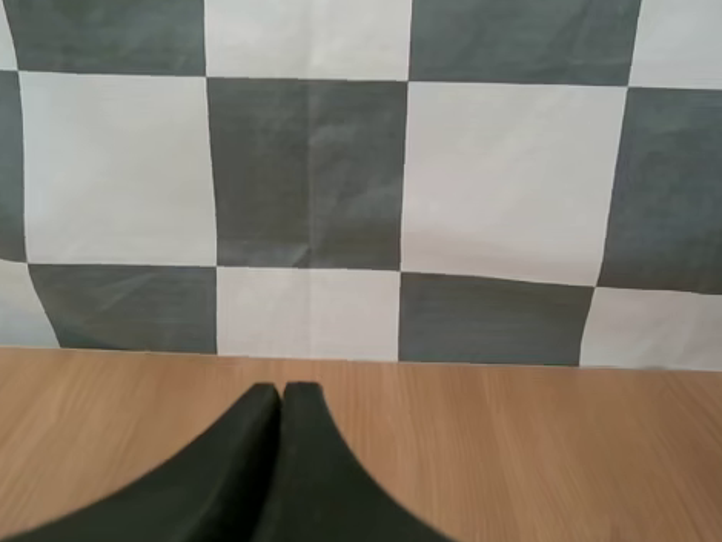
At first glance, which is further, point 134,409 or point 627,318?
point 627,318

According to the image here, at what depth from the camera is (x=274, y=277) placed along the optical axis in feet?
1.666

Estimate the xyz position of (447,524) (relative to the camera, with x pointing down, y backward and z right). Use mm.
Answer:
(159, -380, 54)

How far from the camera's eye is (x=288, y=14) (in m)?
0.431

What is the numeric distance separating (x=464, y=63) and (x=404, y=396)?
26.2 centimetres

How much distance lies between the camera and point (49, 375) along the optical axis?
0.487 m

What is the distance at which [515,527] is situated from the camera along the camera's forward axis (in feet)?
1.247

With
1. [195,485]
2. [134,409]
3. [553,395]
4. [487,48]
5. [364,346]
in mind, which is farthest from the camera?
[364,346]

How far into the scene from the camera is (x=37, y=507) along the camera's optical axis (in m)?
0.377

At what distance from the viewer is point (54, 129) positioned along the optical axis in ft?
1.536

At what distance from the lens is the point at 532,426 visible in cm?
45.9

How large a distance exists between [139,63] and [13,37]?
0.100 meters

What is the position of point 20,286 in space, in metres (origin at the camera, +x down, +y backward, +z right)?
(0.014, -0.515, -0.298)

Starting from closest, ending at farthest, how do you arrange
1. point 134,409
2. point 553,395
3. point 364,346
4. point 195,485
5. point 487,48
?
point 195,485 → point 487,48 → point 134,409 → point 553,395 → point 364,346

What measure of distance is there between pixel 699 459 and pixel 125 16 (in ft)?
1.749

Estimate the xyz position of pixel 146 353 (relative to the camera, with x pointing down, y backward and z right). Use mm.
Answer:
(72, -517, -186)

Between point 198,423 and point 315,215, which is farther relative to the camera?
point 315,215

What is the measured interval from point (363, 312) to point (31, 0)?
0.356 meters

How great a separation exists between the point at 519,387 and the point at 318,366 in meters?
0.168

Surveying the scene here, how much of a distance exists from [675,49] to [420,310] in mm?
272

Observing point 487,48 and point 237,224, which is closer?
point 487,48

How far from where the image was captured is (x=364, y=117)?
454mm

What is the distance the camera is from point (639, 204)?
1.483 feet
